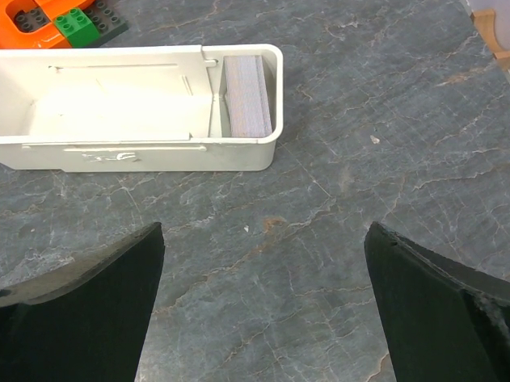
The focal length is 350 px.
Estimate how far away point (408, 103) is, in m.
0.339
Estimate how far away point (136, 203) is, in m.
0.310
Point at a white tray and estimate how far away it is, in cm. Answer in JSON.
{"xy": [99, 109], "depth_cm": 34.8}
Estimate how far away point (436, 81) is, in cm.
34.8
